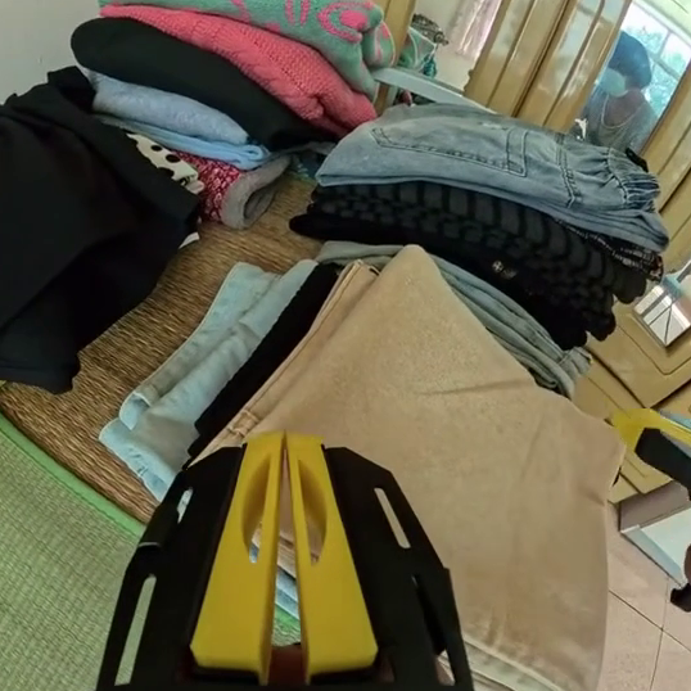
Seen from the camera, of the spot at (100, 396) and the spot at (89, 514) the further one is the spot at (100, 396).
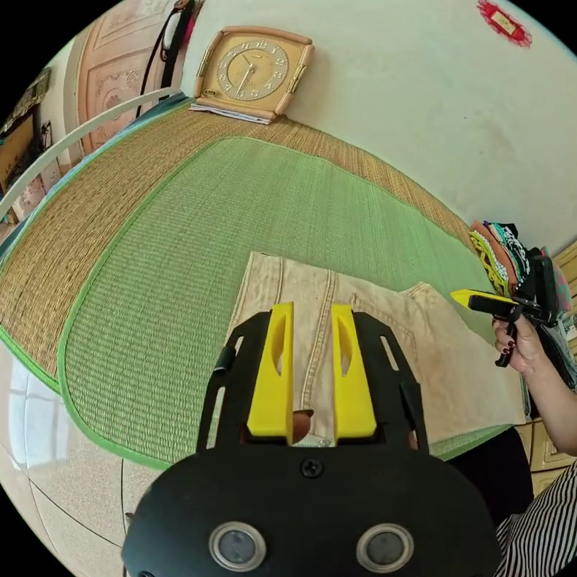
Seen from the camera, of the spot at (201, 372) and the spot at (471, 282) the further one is the spot at (471, 282).
